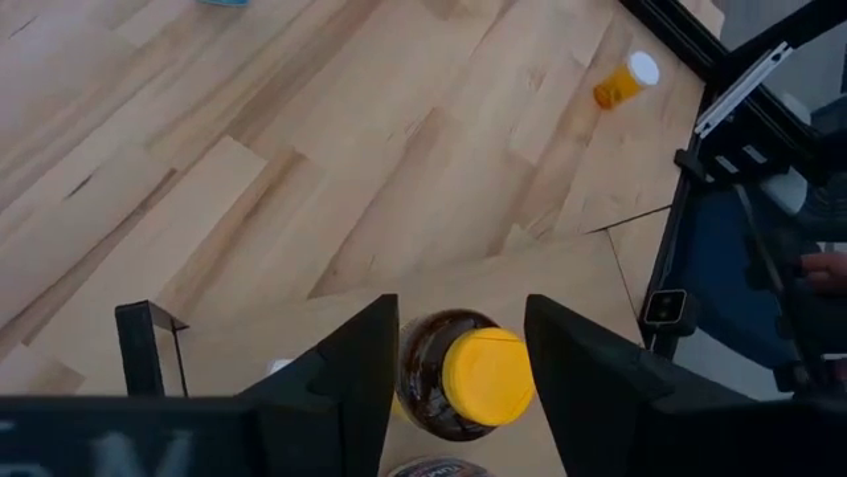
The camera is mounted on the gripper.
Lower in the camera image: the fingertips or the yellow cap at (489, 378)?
The yellow cap at (489, 378)
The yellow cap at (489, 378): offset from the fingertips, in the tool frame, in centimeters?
Right 2.0 centimeters; down 7.7 centimeters; forward 7.6 centimeters
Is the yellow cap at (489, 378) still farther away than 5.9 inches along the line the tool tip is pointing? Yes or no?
No
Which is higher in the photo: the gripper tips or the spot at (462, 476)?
The gripper tips
